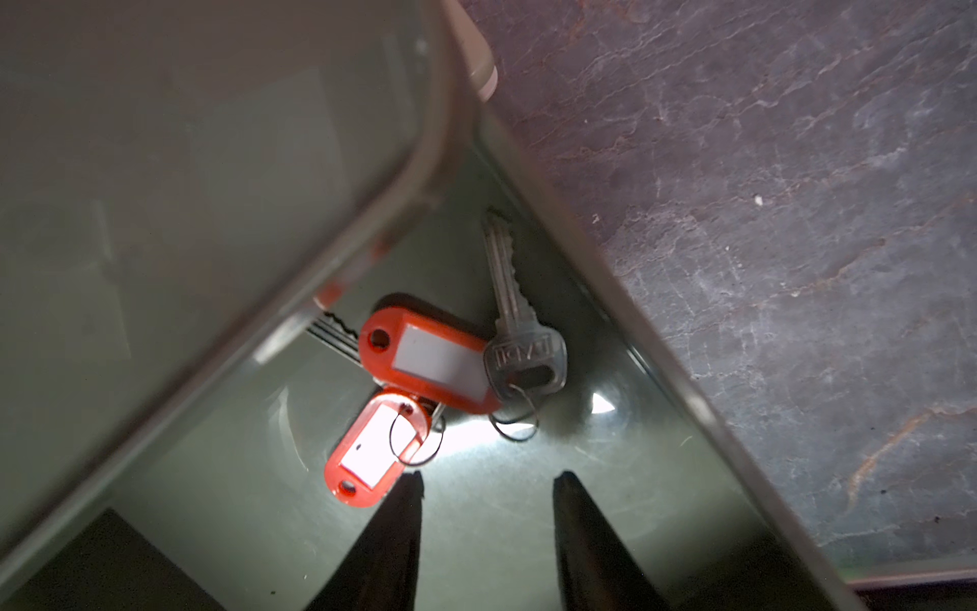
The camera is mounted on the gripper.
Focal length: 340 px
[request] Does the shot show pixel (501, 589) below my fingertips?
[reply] Yes.
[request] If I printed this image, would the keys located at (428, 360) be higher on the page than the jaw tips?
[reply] Yes.
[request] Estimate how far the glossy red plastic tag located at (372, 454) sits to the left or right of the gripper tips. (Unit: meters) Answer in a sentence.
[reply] Measured sideways from the fingers, the position of the glossy red plastic tag located at (372, 454) is 0.04 meters to the left.
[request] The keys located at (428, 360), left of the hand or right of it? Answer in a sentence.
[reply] Relative to the gripper, the keys located at (428, 360) is on the left.
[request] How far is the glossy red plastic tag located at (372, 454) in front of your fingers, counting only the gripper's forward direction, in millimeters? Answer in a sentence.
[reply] Ignoring sideways offset, the glossy red plastic tag located at (372, 454) is ahead of the fingertips along the tool axis by 18 millimeters.
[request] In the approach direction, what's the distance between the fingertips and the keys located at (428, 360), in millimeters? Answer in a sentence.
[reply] In the pointing direction, the distance still to close between the jaws and the keys located at (428, 360) is 23 millimeters.
